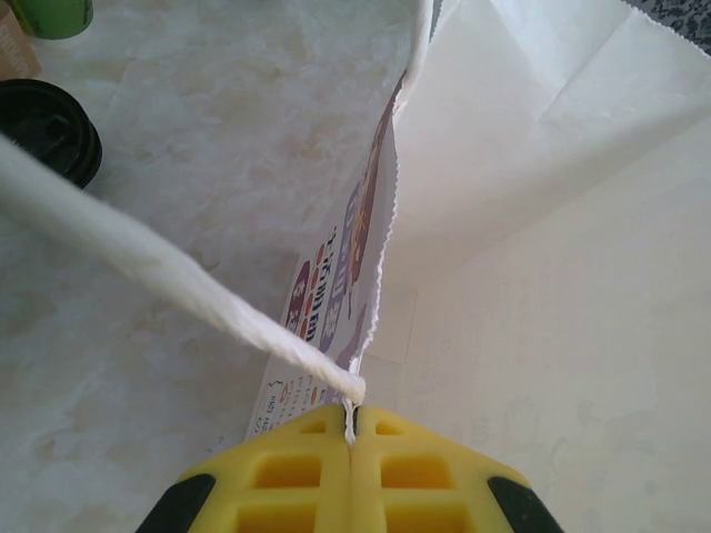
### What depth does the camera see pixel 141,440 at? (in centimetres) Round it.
30 cm

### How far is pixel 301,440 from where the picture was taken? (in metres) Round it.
0.08 m

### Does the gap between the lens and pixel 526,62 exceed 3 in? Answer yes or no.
Yes

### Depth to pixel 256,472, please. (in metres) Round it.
0.07 m

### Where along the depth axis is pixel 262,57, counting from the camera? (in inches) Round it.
17 in

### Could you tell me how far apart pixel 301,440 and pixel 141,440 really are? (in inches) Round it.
11 in

